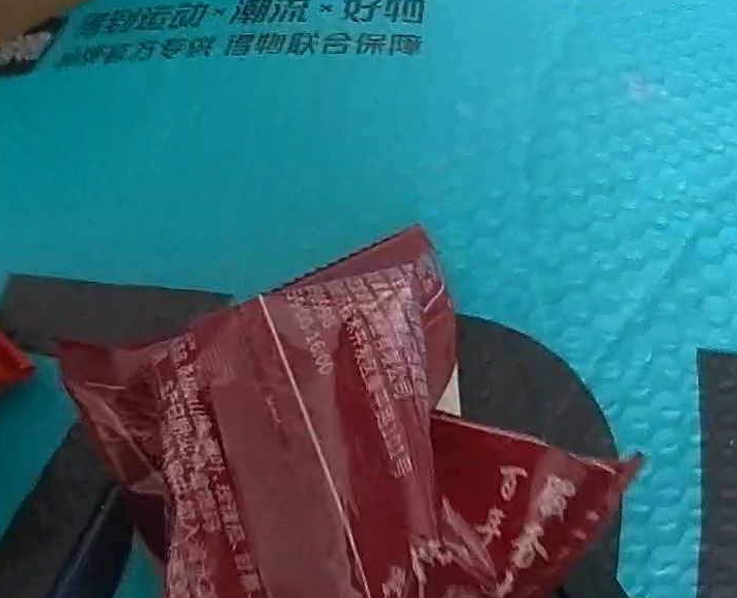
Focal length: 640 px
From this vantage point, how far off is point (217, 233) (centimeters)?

16.4 cm

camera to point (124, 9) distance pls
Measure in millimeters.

223 mm

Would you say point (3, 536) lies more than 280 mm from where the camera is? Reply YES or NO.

NO

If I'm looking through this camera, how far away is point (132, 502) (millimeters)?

99 mm

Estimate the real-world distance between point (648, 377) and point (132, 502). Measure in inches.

4.4 in

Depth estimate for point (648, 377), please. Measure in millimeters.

136 mm

